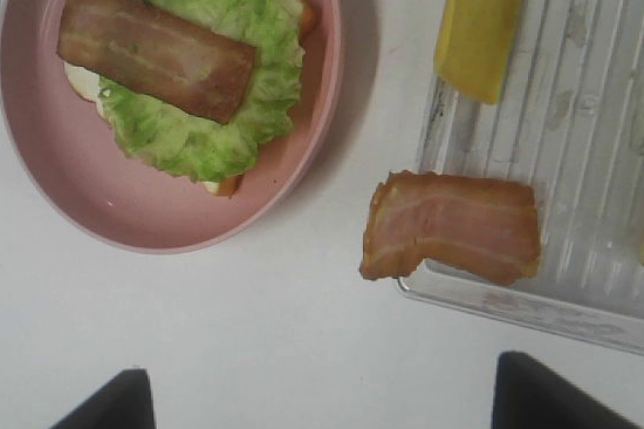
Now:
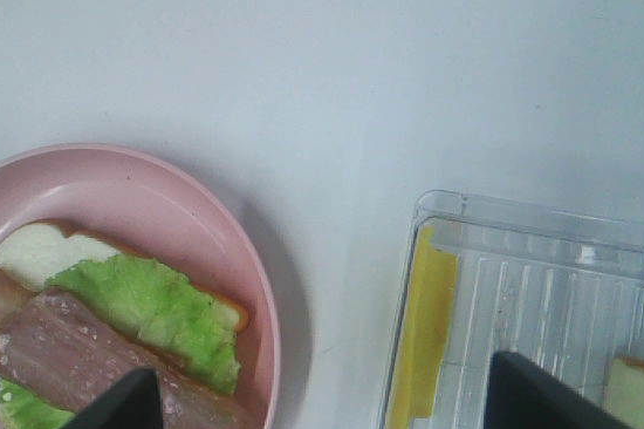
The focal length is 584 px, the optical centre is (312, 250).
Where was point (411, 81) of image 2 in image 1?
out of view
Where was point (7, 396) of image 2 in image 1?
[107, 93]
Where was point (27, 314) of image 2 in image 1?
[116, 14]
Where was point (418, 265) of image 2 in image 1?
out of view
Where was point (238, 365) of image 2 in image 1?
[302, 51]
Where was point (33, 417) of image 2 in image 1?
[130, 113]
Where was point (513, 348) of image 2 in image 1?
[591, 28]
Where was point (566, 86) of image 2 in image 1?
out of view
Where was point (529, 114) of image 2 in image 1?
out of view
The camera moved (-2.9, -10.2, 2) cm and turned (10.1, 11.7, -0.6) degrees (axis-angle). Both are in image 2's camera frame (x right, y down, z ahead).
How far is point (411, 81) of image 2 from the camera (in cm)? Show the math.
Same point in image 1: out of view, so can't triangulate
Estimated depth ≈ 31.4 cm
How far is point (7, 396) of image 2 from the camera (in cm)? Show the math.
Same point in image 1: (107, 93)
Lens distortion: small
Corrected for the turn = (107, 93) rotated by (-10.1, -11.7, 0.6) degrees = (-29, 187)
Disparity in y = 187 - 396 = -209 px
Pixels from centre = 187 - 250 = -63 px
Depth = (focal length · move down - pixels from centre · move ahead) / disparity = (584 · (-10.2) - (-63) · 2) / (-209) = (-5956.8 - (-126)) / (-209) = -5830.8 / (-209) = 27.9 cm
